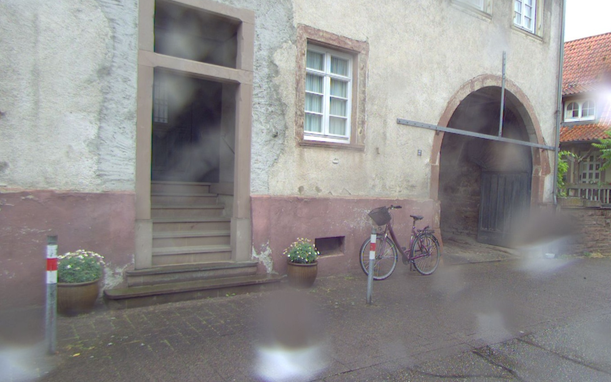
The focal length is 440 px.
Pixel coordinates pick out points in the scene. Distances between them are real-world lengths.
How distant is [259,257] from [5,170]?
3065 mm

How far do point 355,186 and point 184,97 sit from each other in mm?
3196

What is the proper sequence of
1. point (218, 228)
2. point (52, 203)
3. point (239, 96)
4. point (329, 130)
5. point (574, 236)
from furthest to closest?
point (574, 236)
point (329, 130)
point (218, 228)
point (239, 96)
point (52, 203)

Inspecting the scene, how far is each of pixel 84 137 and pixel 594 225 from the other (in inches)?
474

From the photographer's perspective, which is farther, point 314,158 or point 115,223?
point 314,158

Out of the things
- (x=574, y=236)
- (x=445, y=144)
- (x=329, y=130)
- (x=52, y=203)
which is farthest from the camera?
(x=445, y=144)

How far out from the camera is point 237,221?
6.25m

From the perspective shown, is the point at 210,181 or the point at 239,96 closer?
the point at 239,96

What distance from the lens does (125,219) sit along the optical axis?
546 centimetres

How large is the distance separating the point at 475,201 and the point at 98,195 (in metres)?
9.78

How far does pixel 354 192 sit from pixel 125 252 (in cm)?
354

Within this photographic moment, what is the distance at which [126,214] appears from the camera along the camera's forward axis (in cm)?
548

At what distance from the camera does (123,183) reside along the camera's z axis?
216 inches

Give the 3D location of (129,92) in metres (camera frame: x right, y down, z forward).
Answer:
(-2.07, -1.13, 5.51)

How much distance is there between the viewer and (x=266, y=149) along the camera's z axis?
6.42m

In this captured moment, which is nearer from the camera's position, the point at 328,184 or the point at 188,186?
the point at 328,184

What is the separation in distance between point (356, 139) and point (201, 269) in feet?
10.5

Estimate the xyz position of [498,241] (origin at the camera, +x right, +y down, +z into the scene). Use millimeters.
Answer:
(5065, 1277, 11118)

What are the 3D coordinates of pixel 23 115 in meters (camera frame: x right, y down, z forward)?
(-2.94, -0.76, 4.98)

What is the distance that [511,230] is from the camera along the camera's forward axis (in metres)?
10.9

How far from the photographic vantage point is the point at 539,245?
34.2 feet

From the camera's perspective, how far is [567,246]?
1095 centimetres

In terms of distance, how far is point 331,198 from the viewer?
23.0 feet
